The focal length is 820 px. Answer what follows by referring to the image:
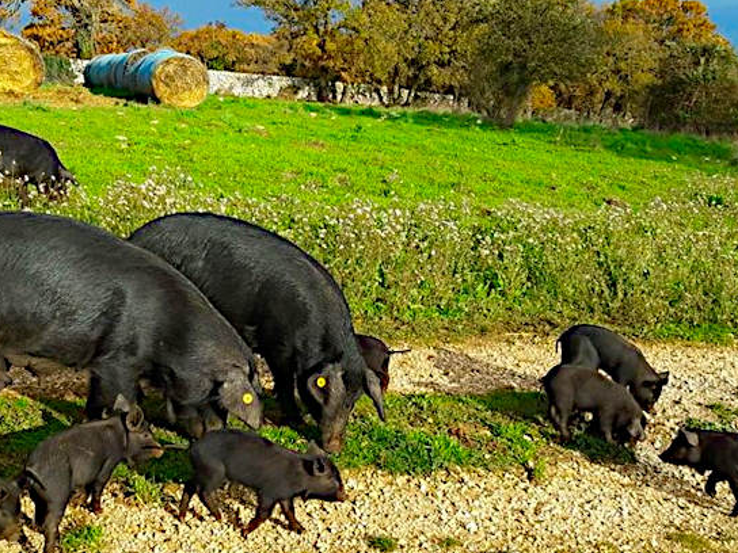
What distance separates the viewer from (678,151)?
88.7ft

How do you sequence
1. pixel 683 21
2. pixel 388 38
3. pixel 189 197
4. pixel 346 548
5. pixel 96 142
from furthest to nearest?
1. pixel 683 21
2. pixel 388 38
3. pixel 96 142
4. pixel 189 197
5. pixel 346 548

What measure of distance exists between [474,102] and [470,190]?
16.3 meters

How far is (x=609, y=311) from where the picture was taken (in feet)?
36.3

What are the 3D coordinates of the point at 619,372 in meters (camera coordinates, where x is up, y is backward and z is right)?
(-0.94, -8.18, 2.46)

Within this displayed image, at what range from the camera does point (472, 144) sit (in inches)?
921

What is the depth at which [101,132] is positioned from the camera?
63.1ft

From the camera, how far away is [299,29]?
4557 centimetres

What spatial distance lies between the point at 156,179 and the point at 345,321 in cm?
769

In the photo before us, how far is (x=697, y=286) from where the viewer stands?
11466 millimetres

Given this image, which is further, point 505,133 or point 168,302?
point 505,133

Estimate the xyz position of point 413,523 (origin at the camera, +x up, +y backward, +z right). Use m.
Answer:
(-1.73, -5.79, 0.31)

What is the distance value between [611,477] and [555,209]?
338 inches

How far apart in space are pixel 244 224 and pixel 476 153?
14776mm

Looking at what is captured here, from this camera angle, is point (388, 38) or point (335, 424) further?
point (388, 38)

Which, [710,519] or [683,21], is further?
[683,21]

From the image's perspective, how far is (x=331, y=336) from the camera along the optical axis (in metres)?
6.73

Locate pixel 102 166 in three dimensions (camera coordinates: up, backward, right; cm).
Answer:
(211, -1541, -508)

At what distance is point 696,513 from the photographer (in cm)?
642

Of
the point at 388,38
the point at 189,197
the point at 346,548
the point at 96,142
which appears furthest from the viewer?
the point at 388,38

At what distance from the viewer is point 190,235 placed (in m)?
7.57

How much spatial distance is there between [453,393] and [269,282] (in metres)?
2.30

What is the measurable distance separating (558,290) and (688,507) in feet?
16.2
